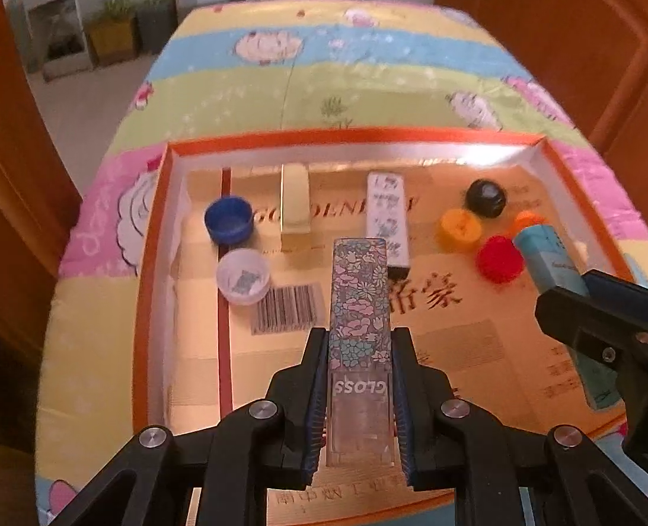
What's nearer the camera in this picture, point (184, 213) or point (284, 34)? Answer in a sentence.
Point (184, 213) is nearer the lens.

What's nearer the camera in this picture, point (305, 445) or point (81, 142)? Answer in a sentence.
Point (305, 445) is nearer the lens.

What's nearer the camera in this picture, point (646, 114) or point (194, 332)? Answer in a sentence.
Point (194, 332) is nearer the lens.

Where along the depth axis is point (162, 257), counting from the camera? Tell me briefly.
Somewhere near 19.9 centimetres.

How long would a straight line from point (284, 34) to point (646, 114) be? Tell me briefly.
60.1 centimetres or so.

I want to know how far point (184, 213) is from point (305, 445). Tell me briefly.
About 19.3 centimetres apart.

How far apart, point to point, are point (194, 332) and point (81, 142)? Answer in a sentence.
My estimate is 131.3 centimetres.

